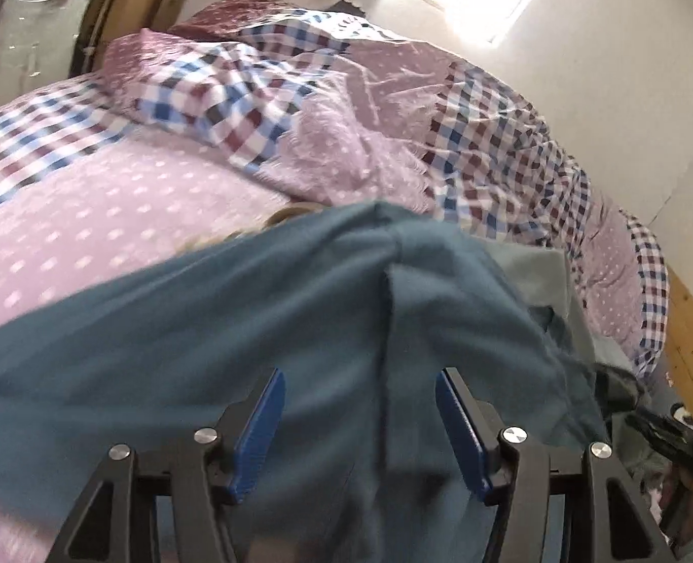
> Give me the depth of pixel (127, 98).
295 millimeters.
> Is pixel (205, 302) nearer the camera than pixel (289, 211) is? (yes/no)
Yes.
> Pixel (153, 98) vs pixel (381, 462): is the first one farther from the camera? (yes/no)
Yes.
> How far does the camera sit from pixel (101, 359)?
108 millimeters.
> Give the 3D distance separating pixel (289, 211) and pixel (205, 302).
124 millimeters.
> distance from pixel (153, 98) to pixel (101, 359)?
367 millimeters.
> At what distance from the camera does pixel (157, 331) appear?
128 millimeters.
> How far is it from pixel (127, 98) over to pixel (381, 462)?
495 millimeters.
